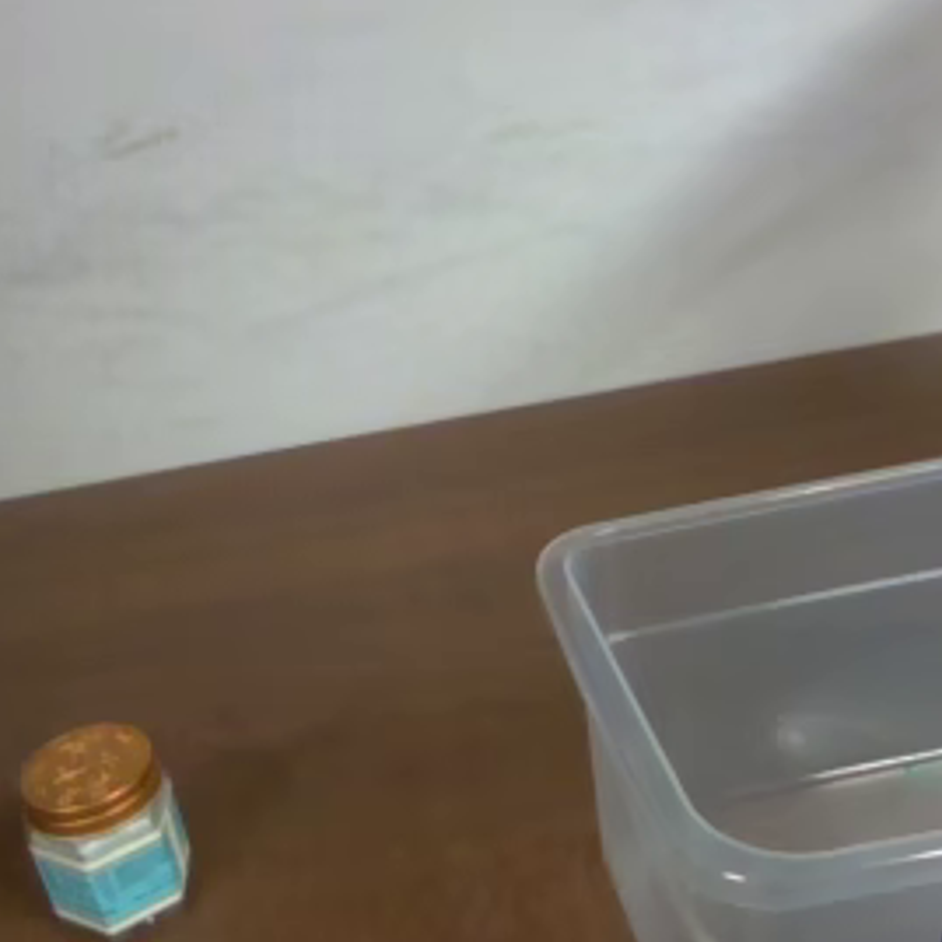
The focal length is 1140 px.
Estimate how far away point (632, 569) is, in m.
0.303
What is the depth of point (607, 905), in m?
0.319
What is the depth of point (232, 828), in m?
0.367
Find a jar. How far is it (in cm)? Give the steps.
Position in the image: (110, 845)
Edge pixels: (74, 730), (132, 924)
Size in pixels = sqrt((132 - 74)**2 + (924 - 730)**2) = 202 px
Real size ~ 5.8 cm
Depth = focal length * real size / size in pixels = 1140 * 5.8 / 202 = 32.7 cm
